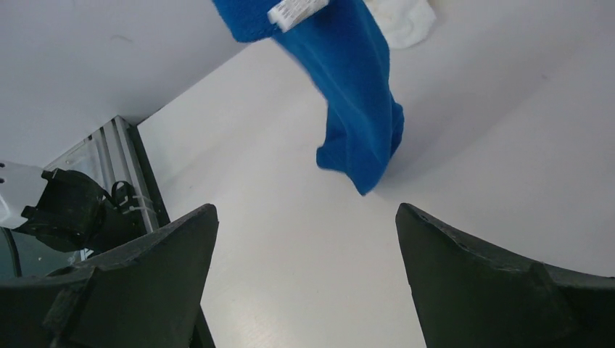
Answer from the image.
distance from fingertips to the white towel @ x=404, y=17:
44 centimeters
